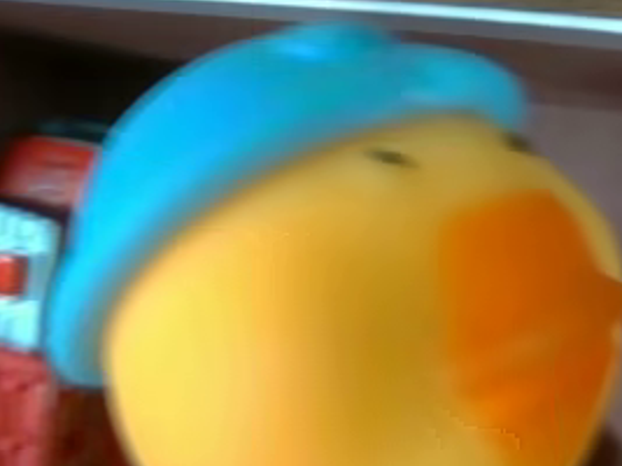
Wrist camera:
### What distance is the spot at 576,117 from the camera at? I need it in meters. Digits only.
0.183

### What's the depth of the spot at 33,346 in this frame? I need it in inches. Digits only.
6.5

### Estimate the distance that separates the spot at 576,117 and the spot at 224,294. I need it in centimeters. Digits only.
13.8

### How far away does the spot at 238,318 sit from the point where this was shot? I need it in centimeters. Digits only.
7.0

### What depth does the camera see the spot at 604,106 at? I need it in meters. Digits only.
0.179

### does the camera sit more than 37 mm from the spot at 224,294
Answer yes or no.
yes

